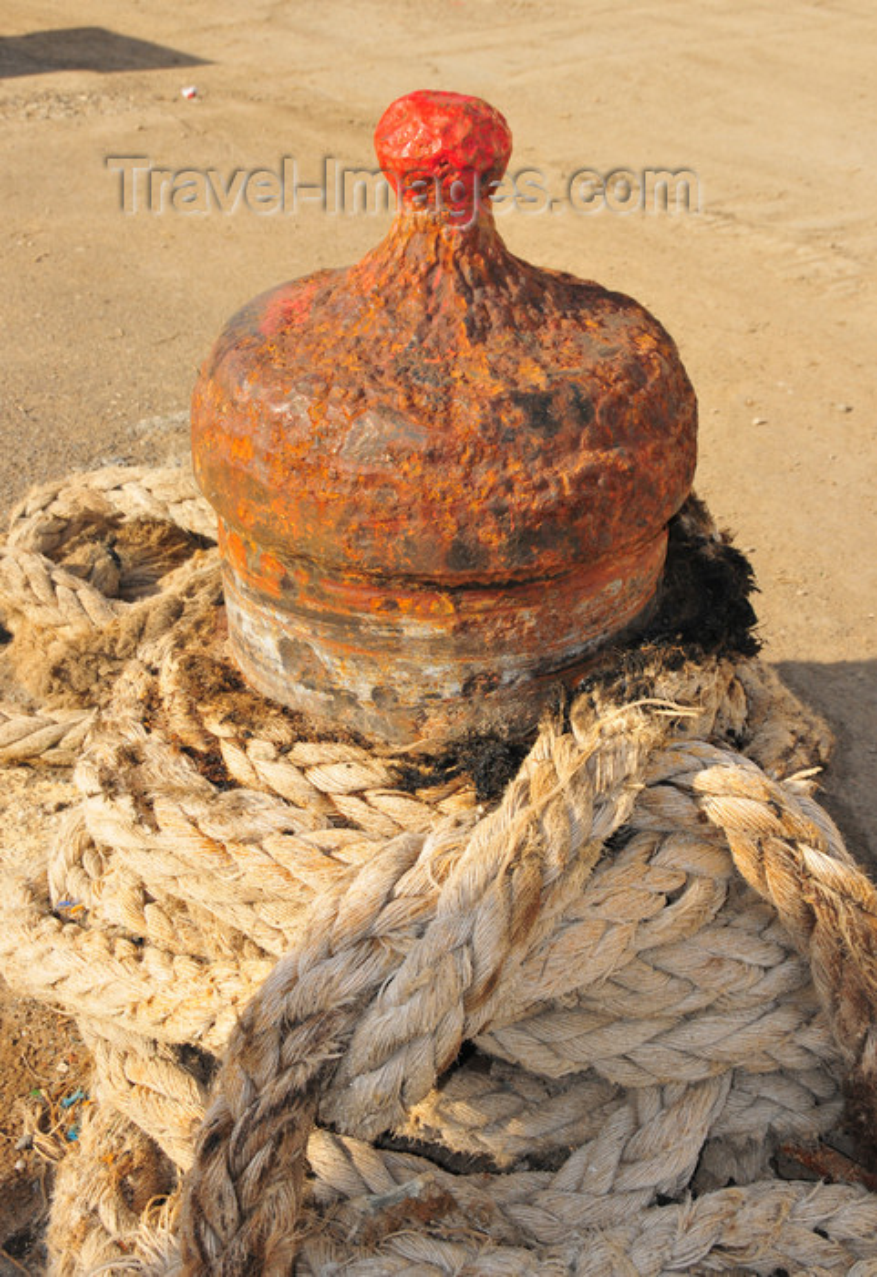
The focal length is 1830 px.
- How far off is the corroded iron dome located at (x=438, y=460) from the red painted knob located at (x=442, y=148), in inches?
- 8.8 in
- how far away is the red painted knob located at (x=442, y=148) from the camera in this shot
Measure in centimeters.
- 128.2 cm
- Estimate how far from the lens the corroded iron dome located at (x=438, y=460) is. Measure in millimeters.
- 1251 mm
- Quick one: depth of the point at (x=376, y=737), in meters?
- 1.390 m
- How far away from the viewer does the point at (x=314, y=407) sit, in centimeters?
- 127.5 cm
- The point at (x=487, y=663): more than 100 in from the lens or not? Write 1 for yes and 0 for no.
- 0
